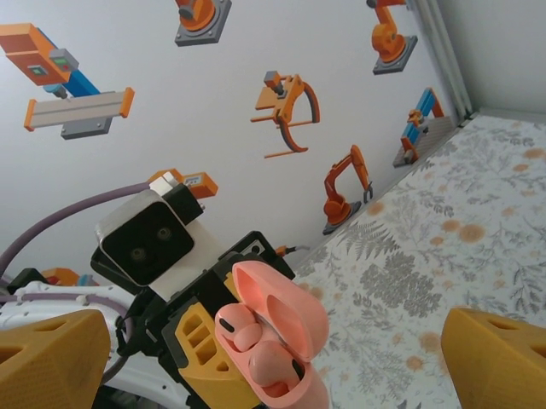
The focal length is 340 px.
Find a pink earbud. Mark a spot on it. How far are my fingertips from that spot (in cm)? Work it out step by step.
Where the fingertips would meet: pixel (275, 326), depth ≈ 9.4 cm
Pink earbud: pixel (235, 319), depth ≈ 13.8 cm
Ahead = object depth - fingertip depth = 13.8 - 9.4 = 4.4 cm
Right of the fingertips ≈ -1.6 cm
Down from the fingertips ≈ 1.4 cm
Distance = √(ahead² + right² + down²) = √(4.4² + (-1.6)² + 1.4²) = 4.9 cm
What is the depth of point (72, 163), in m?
0.614
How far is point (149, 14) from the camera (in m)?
0.570
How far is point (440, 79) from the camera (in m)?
0.803
